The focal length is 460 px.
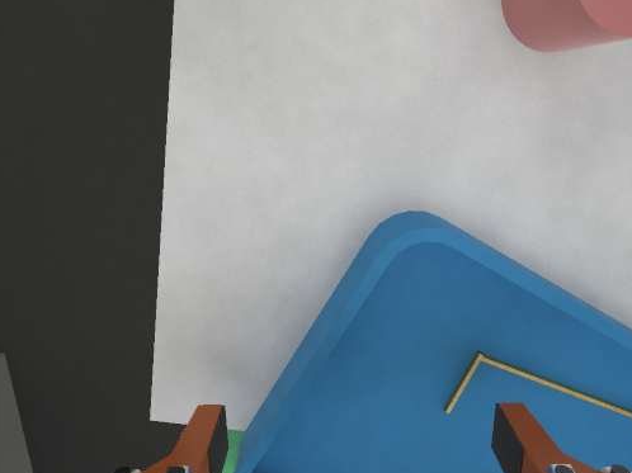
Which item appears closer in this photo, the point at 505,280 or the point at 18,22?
the point at 505,280

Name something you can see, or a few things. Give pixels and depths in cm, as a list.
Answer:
- tray [424,360]: 18.7 cm
- hex key [534,378]: 18.7 cm

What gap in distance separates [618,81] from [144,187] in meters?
0.984

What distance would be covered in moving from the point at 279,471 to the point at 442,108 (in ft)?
0.541

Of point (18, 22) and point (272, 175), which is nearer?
point (272, 175)

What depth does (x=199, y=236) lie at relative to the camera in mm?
174

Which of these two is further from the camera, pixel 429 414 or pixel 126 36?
pixel 126 36

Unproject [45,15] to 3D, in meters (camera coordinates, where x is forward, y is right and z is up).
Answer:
(0.915, -0.535, 0.436)

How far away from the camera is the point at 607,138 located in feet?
0.543

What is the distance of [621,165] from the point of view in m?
0.168

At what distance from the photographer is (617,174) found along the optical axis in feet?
0.556

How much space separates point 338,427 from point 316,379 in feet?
0.084

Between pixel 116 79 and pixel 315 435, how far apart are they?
950 mm

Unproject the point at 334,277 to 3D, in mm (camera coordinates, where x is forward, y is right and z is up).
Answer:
(179, 7, -16)

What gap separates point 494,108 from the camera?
0.531ft

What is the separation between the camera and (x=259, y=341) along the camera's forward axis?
187 millimetres

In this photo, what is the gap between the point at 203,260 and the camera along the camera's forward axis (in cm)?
17.7

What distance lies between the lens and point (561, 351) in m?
0.187
